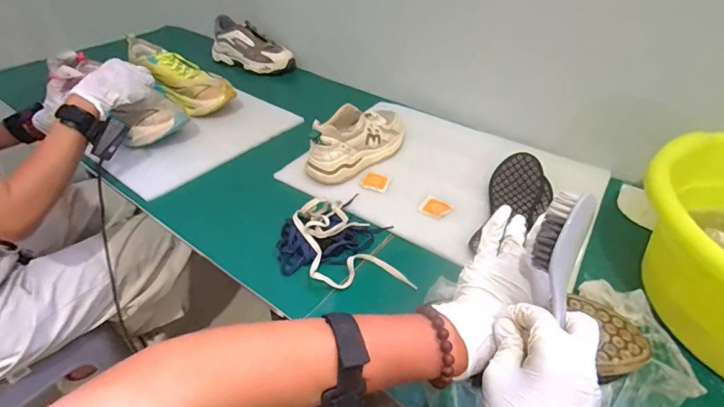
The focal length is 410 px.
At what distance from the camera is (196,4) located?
4.428 ft

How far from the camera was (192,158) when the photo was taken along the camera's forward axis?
83.0 cm

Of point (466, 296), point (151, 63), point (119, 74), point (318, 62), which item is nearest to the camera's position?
point (466, 296)

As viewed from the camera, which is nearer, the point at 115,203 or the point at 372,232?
the point at 372,232

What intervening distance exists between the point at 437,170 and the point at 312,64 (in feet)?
1.825

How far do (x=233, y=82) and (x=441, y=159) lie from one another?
700 mm

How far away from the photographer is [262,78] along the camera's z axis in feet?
3.729

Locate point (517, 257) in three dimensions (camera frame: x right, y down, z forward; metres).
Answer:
(0.152, 0.053, 0.397)

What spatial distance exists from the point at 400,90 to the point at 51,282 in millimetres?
865

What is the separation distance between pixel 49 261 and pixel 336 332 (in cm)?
73.9

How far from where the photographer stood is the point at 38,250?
82.9 cm

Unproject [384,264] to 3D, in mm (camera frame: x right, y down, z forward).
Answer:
(32, 87, 580)

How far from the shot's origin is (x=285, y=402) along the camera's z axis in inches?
11.23

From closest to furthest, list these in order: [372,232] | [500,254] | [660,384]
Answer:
[500,254]
[660,384]
[372,232]

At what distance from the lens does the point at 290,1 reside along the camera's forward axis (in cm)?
164.6

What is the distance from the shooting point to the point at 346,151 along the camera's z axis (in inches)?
27.78

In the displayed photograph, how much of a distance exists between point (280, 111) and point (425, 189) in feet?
1.350

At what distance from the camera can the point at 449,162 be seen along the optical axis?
0.785 meters

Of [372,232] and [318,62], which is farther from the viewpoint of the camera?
[318,62]

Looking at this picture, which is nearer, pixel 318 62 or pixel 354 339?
pixel 354 339

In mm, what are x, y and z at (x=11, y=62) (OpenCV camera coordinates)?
(-902, -364, 1044)

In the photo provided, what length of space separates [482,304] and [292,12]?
1.618m

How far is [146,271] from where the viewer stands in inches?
33.27
